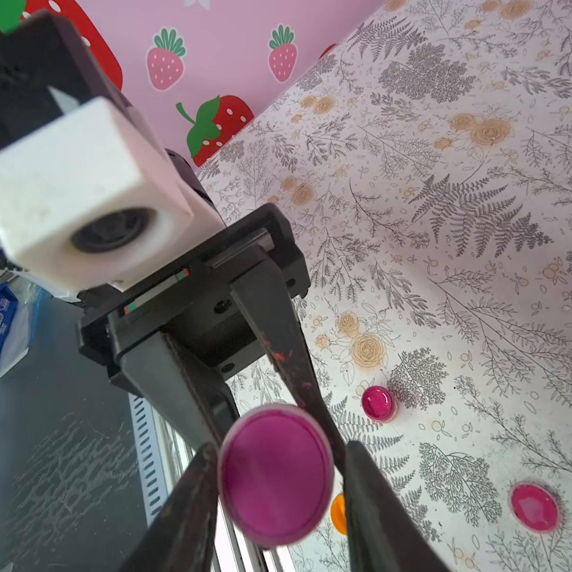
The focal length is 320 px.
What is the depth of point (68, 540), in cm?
45.9
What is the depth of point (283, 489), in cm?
8.7
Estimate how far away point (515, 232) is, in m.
0.363
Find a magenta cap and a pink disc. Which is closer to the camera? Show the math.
Magenta cap: at (276, 471), depth ~ 8.9 cm
Pink disc: at (534, 505), depth ~ 26.4 cm
Compare the depths: 8.9 < 26.4
Answer: magenta cap
